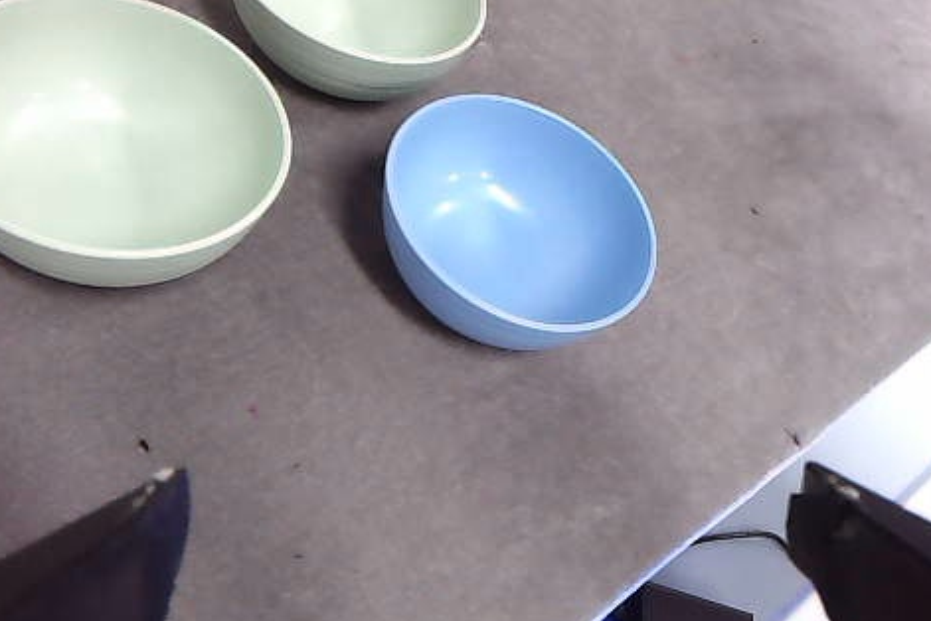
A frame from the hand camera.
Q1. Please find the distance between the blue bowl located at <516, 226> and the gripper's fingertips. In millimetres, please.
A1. 353

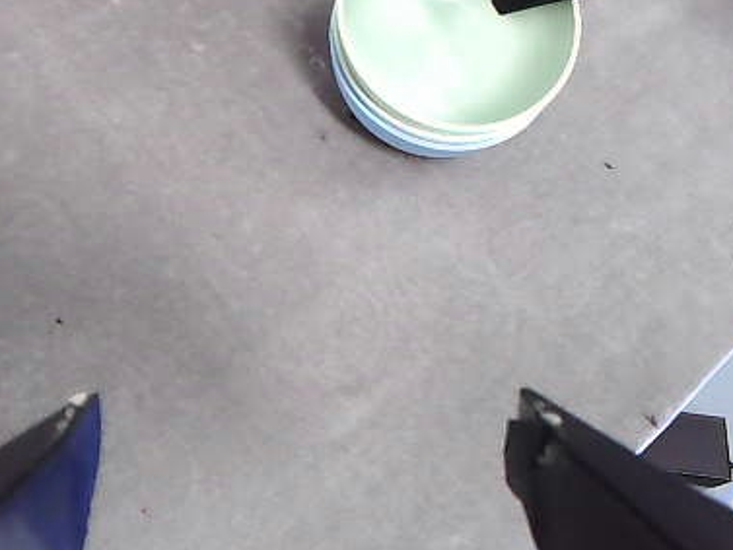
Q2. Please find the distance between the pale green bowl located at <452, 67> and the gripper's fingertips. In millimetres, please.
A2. 446

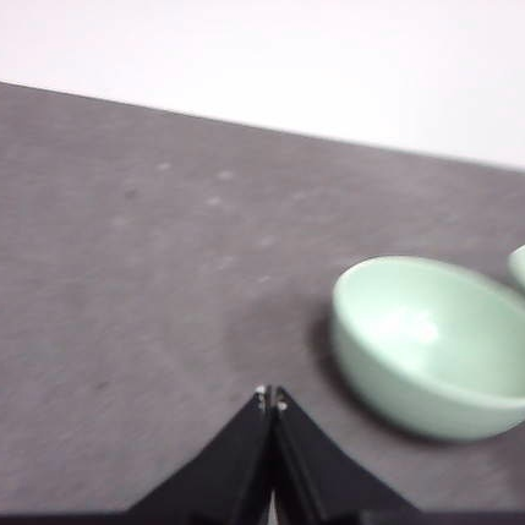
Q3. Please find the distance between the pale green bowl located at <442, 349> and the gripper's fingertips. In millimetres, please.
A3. 274

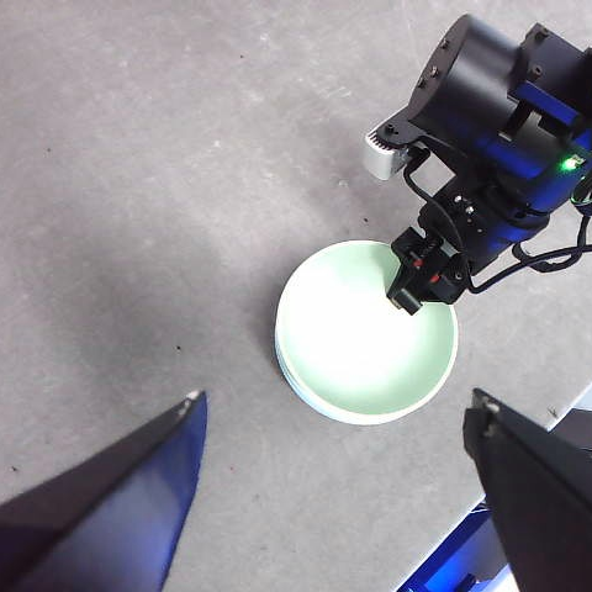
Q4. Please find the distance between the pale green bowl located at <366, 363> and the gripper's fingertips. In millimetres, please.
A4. 342

